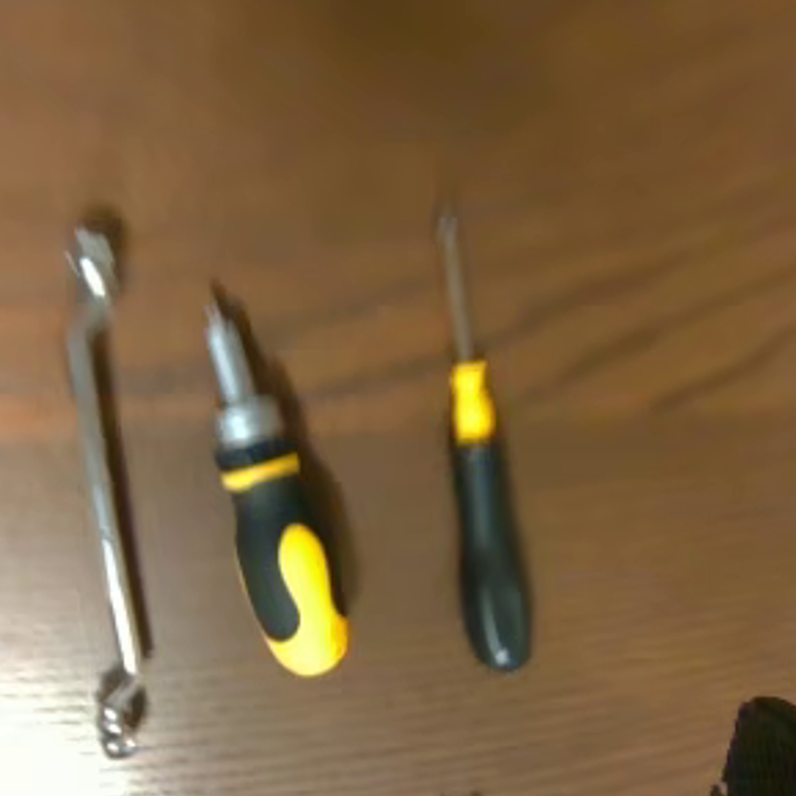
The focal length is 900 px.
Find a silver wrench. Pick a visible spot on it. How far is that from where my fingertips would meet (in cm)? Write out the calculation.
Where the fingertips would meet: at (287, 773), depth ~ 9.5 cm
Silver wrench: at (92, 252), depth ~ 28.0 cm
Ahead = object depth - fingertip depth = 28.0 - 9.5 = 18.5 cm
Right of the fingertips ~ -6.1 cm
Down from the fingertips ~ -9.5 cm
Straight-line distance = sqrt(ahead**2 + right**2 + down**2) = sqrt(18.5**2 + (-6.1)**2 + (-9.5)**2) = 21.7 cm
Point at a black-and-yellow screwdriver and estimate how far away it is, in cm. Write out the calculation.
Pixel: (287, 568)
Opposite edges: (233, 320), (311, 675)
Span in pixels = sqrt((311 - 233)**2 + (675 - 320)**2) = 363 px
Real span ~ 11.1 cm
Depth = focal length * real span / span in pixels = 900 * 11.1 / 363 = 27.5 cm
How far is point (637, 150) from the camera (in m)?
0.295
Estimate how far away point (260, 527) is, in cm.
26.8
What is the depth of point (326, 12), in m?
0.281
